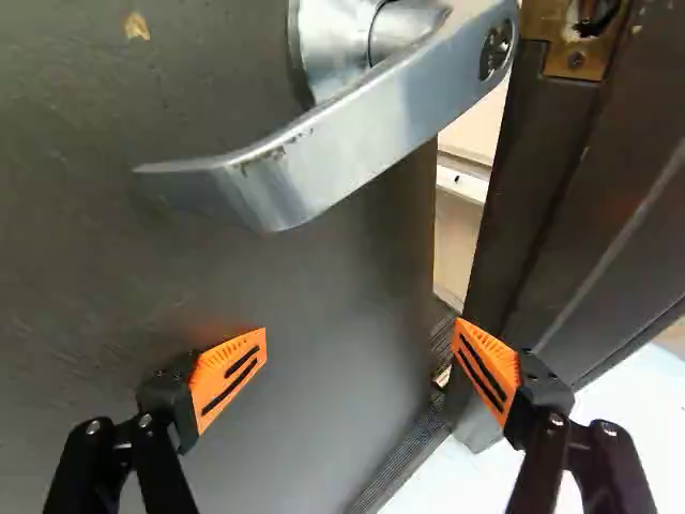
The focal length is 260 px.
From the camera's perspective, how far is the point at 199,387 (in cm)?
11.8

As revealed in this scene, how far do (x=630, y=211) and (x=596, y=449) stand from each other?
125 millimetres

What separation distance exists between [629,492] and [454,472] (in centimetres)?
90.6

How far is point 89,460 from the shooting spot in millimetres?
84

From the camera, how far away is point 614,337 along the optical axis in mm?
194

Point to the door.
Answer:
(215, 290)

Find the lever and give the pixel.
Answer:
(359,140)

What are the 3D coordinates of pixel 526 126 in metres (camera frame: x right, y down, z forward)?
(0.108, -0.088, 0.157)

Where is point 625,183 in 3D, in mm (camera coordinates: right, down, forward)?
(146, -45, 132)

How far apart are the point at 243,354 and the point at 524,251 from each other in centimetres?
22.5

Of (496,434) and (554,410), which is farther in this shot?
(496,434)

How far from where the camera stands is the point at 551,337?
0.239m

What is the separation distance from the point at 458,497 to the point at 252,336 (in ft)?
3.010

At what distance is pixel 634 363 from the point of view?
82.6 cm

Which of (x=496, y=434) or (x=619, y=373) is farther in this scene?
(x=619, y=373)

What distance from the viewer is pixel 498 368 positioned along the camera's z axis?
12.8 cm

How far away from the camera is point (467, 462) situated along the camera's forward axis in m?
0.770

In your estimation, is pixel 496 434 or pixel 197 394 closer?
pixel 197 394

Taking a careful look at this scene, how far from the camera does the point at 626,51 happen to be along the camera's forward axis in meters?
0.104
